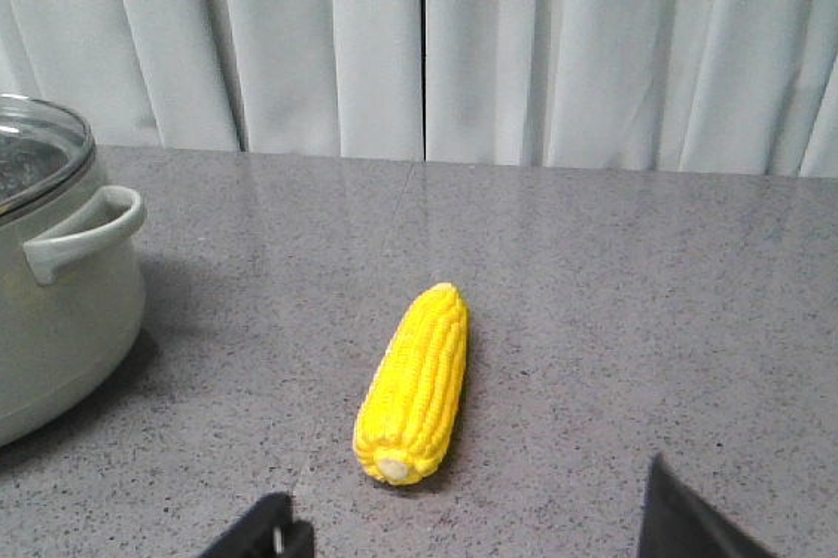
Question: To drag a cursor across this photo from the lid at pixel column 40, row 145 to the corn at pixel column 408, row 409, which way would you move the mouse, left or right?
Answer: right

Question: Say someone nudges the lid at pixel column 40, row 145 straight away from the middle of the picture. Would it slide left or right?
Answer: left

